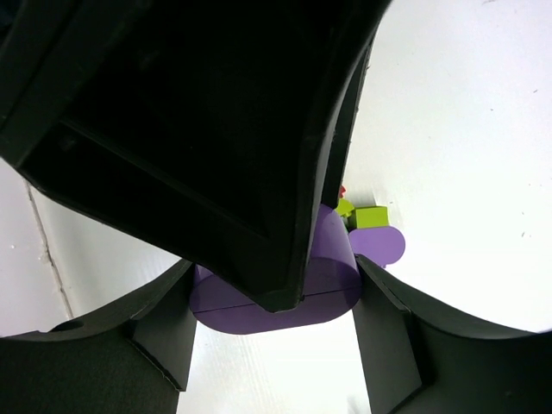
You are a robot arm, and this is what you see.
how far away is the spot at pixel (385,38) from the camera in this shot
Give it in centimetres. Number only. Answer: 35.4
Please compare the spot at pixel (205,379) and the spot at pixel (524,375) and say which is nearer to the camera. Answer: spot at pixel (524,375)
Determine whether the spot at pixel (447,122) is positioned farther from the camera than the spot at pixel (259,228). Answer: Yep.
